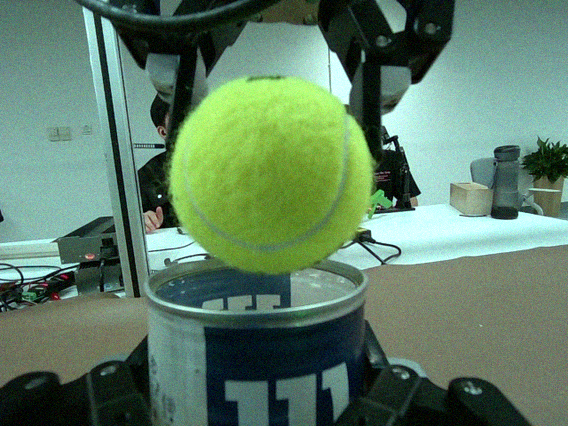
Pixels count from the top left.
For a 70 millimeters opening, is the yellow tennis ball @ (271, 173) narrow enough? yes
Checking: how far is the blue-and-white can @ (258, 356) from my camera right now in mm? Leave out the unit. 95
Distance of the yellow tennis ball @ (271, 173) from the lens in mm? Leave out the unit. 82
